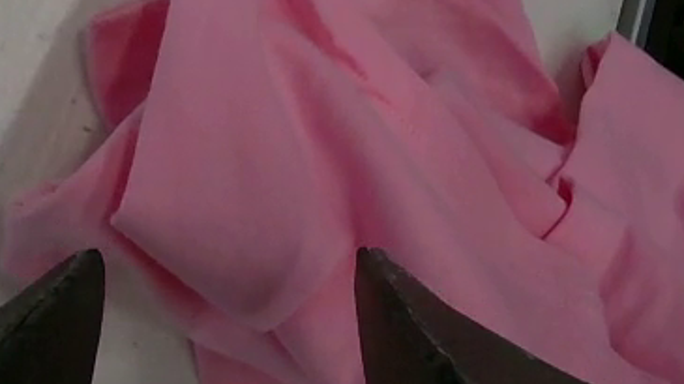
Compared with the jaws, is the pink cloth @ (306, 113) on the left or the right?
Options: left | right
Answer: right
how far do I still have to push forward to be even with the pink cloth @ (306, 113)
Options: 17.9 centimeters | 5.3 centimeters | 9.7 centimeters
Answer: 5.3 centimeters
